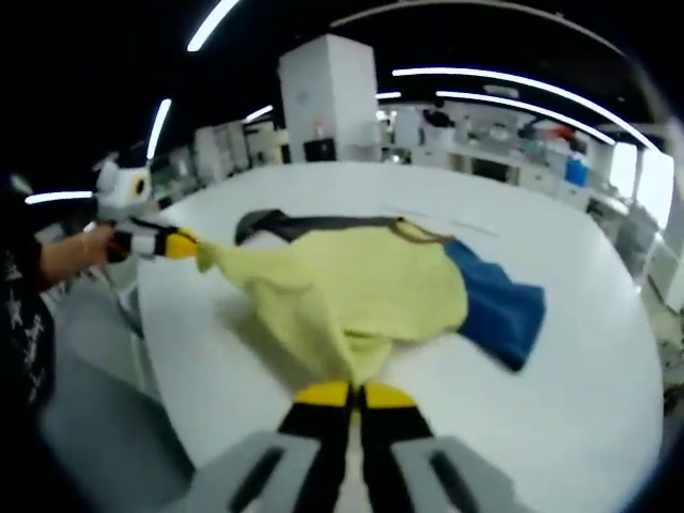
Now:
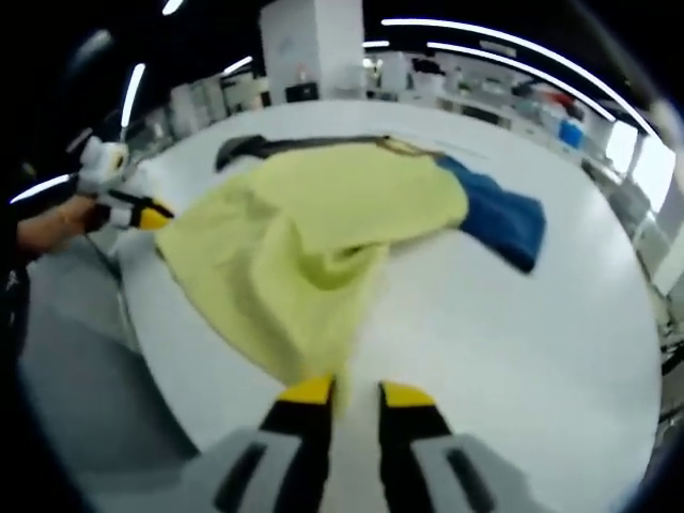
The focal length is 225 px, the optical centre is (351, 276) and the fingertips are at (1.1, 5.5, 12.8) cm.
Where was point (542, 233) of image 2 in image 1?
[539, 324]
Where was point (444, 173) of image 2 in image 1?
[450, 265]
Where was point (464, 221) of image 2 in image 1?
[462, 325]
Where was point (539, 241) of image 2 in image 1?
[534, 335]
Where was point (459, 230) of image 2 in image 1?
[457, 333]
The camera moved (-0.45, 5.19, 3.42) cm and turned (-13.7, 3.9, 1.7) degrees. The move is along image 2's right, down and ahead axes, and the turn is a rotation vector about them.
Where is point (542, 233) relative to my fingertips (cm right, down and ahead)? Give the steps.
Same point in image 1: (539, 324)
Lens distortion: too large to triangulate
Depth by eye ≈ 17.9 cm
Right of the camera ≈ 21.2 cm
Down from the camera ≈ -4.8 cm
From the fingertips = (right, down, depth) − fingertips = (21.2, -4.8, 17.9) − (1.1, 5.5, 12.8) = (20.1, -10.3, 5.1) cm
Would the fingertips close on that exact spot? no
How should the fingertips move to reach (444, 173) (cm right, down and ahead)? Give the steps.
Same point in image 1: (450, 265)
Lens distortion: too large to triangulate
Depth by eye ≈ 25.6 cm
Right of the camera ≈ 12.2 cm
Down from the camera ≈ -13.6 cm
From the fingertips = (right, down, depth) − fingertips = (12.2, -13.6, 25.6) − (1.1, 5.5, 12.8) = (11.1, -19.1, 12.8) cm
Would the fingertips close on that exact spot? no
